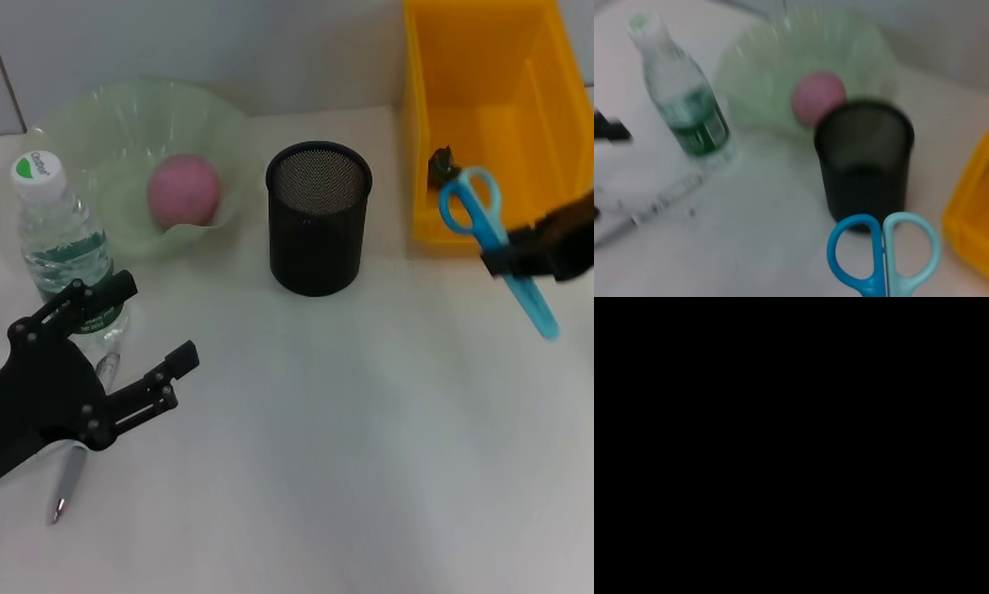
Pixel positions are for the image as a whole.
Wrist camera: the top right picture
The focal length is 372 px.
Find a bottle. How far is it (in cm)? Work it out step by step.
Pixel: (687, 92)
Edges: (635, 16), (715, 150)
Span in pixels = sqrt((715 - 635)^2 + (150 - 16)^2) = 156 px
Actual span ≈ 15.5 cm
Depth = focal length * actual span / span in pixels = 372 * 15.5 / 156 = 37.0 cm
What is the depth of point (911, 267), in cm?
34.3
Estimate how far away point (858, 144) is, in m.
0.35
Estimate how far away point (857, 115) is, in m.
0.34
